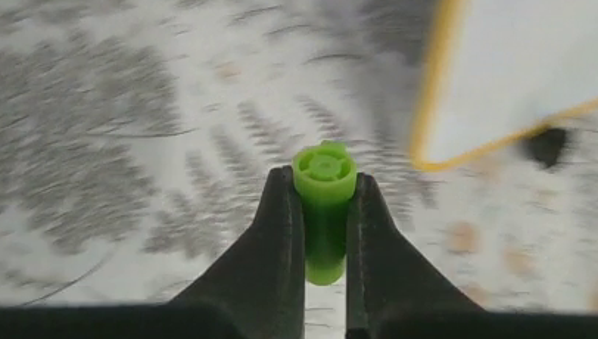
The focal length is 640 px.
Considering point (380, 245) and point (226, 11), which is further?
point (226, 11)

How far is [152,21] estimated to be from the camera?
0.317 metres

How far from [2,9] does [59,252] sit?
0.118 meters

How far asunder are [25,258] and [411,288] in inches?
10.56

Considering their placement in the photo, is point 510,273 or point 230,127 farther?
point 510,273

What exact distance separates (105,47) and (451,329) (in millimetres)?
304

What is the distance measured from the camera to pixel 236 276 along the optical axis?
88 millimetres

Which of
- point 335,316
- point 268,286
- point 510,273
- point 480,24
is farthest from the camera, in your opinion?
point 510,273

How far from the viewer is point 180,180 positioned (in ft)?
1.060

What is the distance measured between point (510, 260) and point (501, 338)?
355 millimetres

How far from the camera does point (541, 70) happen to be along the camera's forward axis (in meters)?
0.286

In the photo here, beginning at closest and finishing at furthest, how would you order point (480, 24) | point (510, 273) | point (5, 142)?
point (480, 24), point (5, 142), point (510, 273)

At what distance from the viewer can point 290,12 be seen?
0.332m

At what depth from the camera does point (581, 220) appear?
376mm

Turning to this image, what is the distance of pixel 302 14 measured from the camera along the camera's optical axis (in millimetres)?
333

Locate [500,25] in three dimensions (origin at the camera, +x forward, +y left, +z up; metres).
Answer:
(0.239, -0.079, 0.056)

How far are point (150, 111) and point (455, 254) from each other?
0.184 m

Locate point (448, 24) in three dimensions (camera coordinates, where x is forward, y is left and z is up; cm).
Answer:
(22.7, -5.5, 5.4)

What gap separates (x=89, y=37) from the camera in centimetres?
31.0

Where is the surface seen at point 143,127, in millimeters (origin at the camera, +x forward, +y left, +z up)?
(318, 76, 21)

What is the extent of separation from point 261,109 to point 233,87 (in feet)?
0.060

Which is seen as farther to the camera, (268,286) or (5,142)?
(5,142)

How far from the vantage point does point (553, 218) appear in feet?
1.221
